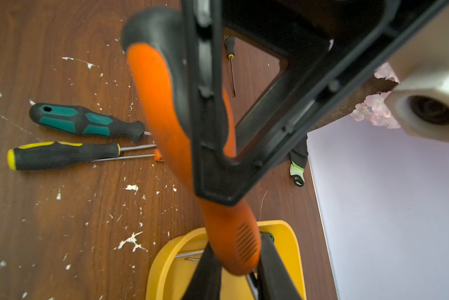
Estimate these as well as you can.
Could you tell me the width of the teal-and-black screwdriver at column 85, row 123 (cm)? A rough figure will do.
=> about 3cm
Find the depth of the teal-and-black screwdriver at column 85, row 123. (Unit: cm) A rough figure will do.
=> about 21cm
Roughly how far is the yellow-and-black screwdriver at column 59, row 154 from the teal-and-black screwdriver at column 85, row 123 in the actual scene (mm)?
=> about 41mm
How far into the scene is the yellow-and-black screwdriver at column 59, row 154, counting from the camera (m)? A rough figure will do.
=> about 0.19m
